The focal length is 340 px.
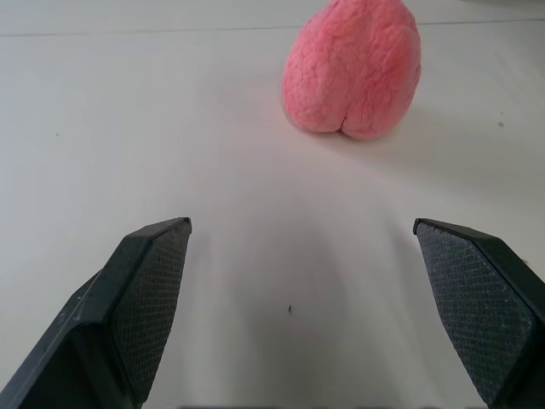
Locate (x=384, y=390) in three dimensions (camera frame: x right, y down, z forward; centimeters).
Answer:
(3.4, 5.6, 10.1)

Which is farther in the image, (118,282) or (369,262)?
(369,262)

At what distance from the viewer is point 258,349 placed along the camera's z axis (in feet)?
0.35

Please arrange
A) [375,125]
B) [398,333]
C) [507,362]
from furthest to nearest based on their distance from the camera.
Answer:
[375,125], [398,333], [507,362]

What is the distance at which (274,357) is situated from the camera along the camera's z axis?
10.5 cm

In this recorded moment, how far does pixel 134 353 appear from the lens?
0.07m

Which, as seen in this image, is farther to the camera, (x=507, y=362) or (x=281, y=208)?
(x=281, y=208)

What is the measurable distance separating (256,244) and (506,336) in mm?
84

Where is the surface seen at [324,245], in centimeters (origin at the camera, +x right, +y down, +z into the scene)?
(2.0, 1.6, 13.2)

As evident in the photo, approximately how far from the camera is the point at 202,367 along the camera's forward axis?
10.1cm

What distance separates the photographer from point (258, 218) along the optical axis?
137 millimetres

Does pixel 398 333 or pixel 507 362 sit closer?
pixel 507 362

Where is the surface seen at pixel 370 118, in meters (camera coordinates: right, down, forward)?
(0.044, -0.039, 0.151)

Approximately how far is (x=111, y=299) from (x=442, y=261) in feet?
0.26

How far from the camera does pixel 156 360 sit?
74 mm

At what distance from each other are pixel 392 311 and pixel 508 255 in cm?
5.5

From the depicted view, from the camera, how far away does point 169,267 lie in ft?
0.28

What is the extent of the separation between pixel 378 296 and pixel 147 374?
82 mm

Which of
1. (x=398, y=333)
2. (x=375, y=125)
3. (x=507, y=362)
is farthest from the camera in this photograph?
(x=375, y=125)

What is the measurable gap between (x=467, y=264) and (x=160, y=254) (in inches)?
2.78

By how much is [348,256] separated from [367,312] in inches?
0.87

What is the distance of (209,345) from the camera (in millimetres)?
106

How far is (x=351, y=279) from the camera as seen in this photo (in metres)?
0.12
